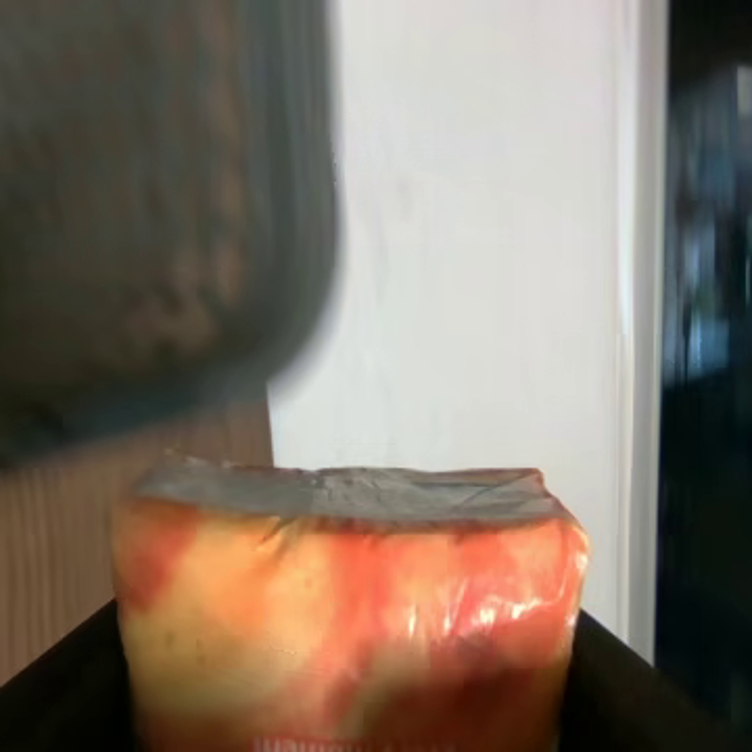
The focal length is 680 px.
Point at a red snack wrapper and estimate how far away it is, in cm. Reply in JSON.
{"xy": [351, 598], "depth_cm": 6.9}
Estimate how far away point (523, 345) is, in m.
0.578
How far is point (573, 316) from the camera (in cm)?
55.4
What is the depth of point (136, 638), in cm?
7.5
